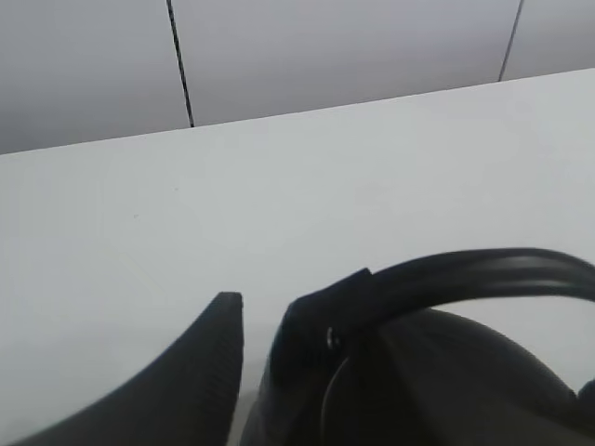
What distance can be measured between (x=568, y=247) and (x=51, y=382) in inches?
13.25

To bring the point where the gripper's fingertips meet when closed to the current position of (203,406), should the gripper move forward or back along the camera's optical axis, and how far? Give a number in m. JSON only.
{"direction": "back", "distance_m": 0.047}

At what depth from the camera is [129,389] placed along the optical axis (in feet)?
0.241

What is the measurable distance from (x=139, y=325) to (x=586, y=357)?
25.8 centimetres

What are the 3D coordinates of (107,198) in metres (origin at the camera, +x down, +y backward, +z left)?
(-0.004, -0.376, 0.153)

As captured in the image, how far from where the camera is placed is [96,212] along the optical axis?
14.30 inches

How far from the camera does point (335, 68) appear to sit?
0.516 metres

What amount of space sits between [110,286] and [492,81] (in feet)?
1.656

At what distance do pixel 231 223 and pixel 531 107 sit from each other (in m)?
0.333

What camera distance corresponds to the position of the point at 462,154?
1.345ft

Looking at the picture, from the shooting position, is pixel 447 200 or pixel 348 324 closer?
pixel 348 324

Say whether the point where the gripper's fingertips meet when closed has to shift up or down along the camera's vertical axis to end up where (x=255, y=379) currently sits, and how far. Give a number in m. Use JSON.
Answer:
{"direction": "down", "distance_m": 0.066}

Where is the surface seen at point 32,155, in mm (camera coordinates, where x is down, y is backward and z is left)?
(-43, -427, 243)

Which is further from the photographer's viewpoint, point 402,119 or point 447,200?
point 402,119

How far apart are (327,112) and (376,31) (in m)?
0.112

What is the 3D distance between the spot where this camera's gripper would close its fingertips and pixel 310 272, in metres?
0.189

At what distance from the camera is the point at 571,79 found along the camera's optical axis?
51.5 centimetres

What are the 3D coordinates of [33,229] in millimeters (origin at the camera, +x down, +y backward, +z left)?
(21, -350, 198)

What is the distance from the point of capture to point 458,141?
426 mm

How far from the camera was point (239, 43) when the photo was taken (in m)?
0.473

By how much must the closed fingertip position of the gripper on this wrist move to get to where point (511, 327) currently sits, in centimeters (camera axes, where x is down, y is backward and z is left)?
(4.2, -15.3, -12.8)

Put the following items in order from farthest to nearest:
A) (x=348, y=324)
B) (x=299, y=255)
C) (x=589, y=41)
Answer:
(x=589, y=41), (x=299, y=255), (x=348, y=324)

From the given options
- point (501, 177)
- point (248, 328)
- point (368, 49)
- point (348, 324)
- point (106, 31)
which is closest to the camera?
point (348, 324)

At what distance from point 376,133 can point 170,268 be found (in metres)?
0.235

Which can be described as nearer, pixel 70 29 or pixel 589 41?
pixel 70 29

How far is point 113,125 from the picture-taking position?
49.2 centimetres

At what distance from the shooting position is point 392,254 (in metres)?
0.321
